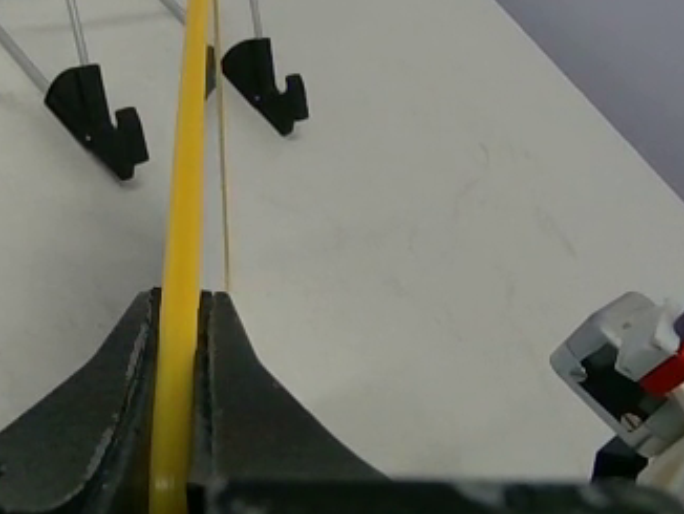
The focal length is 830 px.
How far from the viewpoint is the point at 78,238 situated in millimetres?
408

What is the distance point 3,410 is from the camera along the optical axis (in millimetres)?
330

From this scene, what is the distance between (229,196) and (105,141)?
87mm

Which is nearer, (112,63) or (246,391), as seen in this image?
(246,391)

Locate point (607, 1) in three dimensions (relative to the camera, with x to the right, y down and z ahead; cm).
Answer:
(27.5, -26.9, 90.0)

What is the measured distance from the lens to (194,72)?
6.93 inches

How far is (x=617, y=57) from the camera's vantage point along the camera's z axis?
2.965ft

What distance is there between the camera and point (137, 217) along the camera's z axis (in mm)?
438

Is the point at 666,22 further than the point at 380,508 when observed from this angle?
Yes

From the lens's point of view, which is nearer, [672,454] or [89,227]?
[672,454]

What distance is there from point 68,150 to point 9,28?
0.103 meters

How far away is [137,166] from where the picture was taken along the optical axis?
460mm

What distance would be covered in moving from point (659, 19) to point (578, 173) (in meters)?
0.231

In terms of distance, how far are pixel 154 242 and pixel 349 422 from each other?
0.138 m

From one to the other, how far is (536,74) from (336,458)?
2.674ft

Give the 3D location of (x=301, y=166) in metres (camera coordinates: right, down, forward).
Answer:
(-0.028, -0.060, 0.546)

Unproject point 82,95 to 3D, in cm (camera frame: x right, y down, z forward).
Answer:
(-14.1, -8.8, 43.1)

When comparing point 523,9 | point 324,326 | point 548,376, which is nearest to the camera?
point 324,326

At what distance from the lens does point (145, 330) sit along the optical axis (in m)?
0.118

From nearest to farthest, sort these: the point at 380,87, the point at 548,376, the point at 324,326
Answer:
the point at 324,326
the point at 548,376
the point at 380,87

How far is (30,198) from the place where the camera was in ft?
1.331

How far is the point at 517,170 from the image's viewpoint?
696 mm

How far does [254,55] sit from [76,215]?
19.2 centimetres
